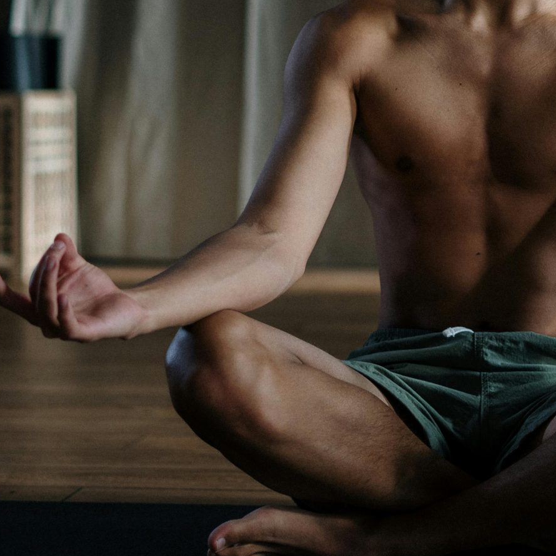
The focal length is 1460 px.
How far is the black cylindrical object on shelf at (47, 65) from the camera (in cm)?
380.5
